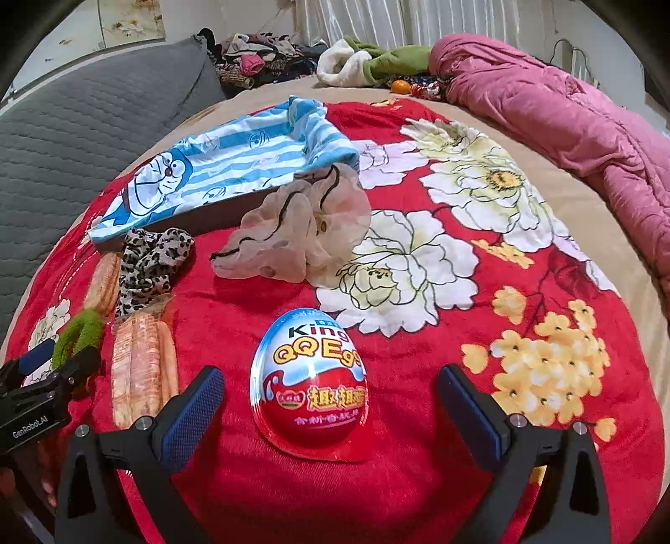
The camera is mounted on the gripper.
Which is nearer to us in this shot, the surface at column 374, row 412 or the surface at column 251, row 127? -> The surface at column 374, row 412.
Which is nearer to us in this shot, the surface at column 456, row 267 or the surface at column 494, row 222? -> The surface at column 456, row 267.
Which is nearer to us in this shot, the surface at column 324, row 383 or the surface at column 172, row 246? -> The surface at column 324, row 383.
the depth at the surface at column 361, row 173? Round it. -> Around 25 centimetres.
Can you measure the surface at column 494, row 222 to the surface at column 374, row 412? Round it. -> Around 17 centimetres.
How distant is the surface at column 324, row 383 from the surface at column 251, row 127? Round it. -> Around 41 centimetres.
